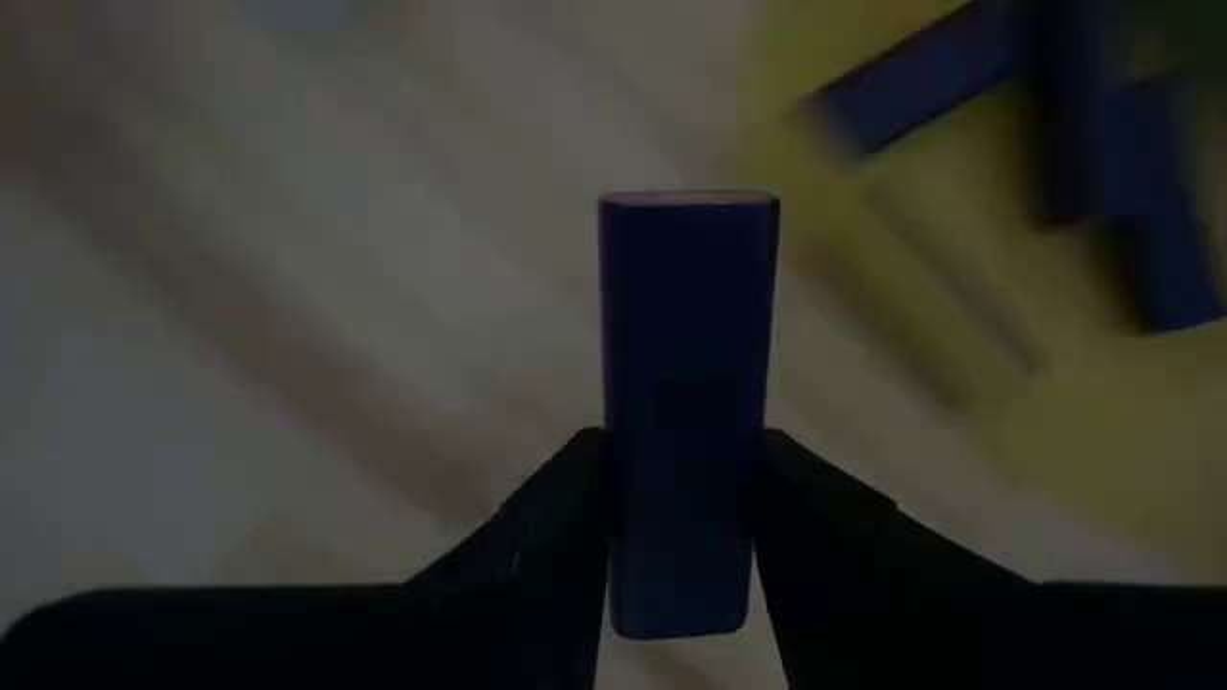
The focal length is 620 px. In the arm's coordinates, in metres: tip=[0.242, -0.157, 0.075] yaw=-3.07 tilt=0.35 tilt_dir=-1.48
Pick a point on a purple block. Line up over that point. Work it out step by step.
Purple block: at (689, 386)
Spot straight below the gripper: (680, 454)
Error right in the picture ≈ -0.001 m
Error up in the picture ≈ 0.013 m
Picture right, in the arm's axes = (cos(yaw), sin(yaw)) = (cos(-3.07), sin(-3.07)) = (-0.997, -0.072)
Picture up, in the arm's axes = (-sin(yaw), cos(yaw)) = (0.072, -0.997)
Move = error right · picture right + error up · picture up = -0.001 · (-0.997, -0.072) + 0.013 · (0.072, -0.997) = (0.002, -0.013) m
Target = tip + move = (0.242, -0.157) + (0.002, -0.013) = (0.244, -0.170) m
Length of the move = √(0.002² + (-0.013)²) = 0.013 m
Lined up to begin with (within 0.02 m)? 0.013 < 0.02, so yes
